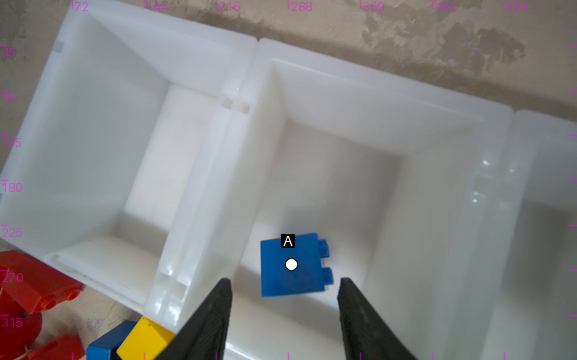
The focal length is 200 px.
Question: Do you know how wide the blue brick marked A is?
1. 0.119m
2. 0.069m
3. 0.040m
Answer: 3

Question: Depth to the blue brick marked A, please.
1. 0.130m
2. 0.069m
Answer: 1

